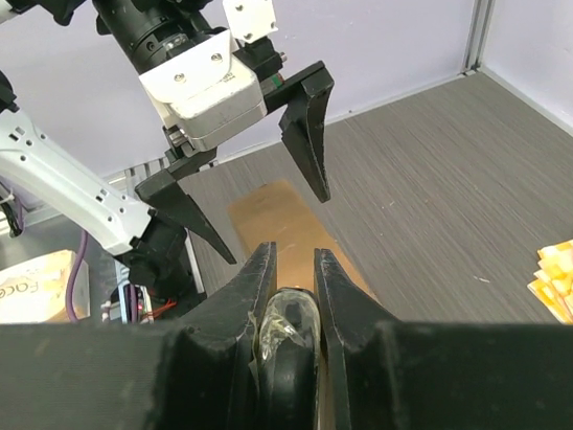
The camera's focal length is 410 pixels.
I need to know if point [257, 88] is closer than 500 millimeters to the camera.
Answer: Yes
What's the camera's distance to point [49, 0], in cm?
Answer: About 25.2 centimeters
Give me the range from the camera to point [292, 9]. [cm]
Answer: About 71.8 centimeters
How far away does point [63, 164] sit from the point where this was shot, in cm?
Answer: About 46.3 centimeters
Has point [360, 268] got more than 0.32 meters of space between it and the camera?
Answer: Yes
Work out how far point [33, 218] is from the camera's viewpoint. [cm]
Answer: About 78.9 centimeters
